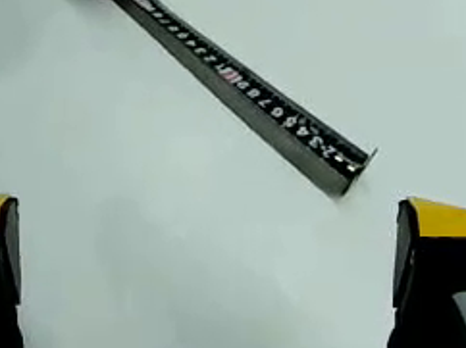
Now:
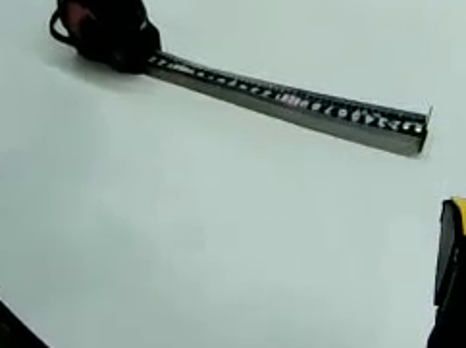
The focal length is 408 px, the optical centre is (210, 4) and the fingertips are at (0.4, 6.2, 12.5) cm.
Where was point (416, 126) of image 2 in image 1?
[350, 164]
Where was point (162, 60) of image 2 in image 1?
out of view
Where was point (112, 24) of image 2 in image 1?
out of view
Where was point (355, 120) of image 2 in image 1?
[287, 125]
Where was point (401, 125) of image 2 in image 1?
[334, 155]
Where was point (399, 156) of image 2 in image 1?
[318, 190]
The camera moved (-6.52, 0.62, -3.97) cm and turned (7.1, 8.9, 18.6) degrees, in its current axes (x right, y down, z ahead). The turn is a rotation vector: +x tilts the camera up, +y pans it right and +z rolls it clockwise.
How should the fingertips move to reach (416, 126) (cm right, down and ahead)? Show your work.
Same point in image 1: (350, 164)
Lens distortion: too large to triangulate
Depth by eye ~ 24.1 cm
Right of the camera ~ 13.8 cm
Down from the camera ~ 8.2 cm
Offset = (right, down, depth) - fingertips = (13.8, 8.2, 24.1) - (0.4, 6.2, 12.5) = (13.4, 2.0, 11.6) cm
Would the fingertips close on that exact spot? no
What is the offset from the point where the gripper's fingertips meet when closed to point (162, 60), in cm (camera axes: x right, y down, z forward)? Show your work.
Same point in image 1: out of view, so can't triangulate
Depth by eye ~ 35.1 cm
Right of the camera = (x - centre x) * depth / focal length = (162 - 210) * 35.1 / 408 = -4.1 cm
Down from the camera = (y - centre y) * depth / focal length = (60 - 4) * 35.1 / 408 = 4.8 cm
Offset = (right, down, depth) - fingertips = (-4.1, 4.8, 35.1) - (0.4, 6.2, 12.5) = (-4.5, -1.4, 22.6) cm
Would the fingertips close on that exact spot? no
